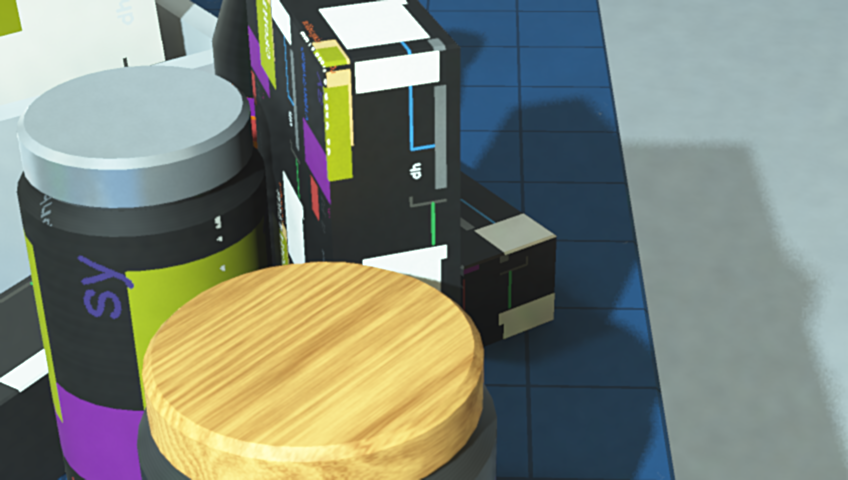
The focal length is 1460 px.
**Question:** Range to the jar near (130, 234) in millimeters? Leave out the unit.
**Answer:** 373

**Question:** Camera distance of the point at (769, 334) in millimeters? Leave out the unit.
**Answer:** 1772

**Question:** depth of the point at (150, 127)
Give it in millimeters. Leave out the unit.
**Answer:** 382

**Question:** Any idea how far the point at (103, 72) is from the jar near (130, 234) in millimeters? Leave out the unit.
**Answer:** 63

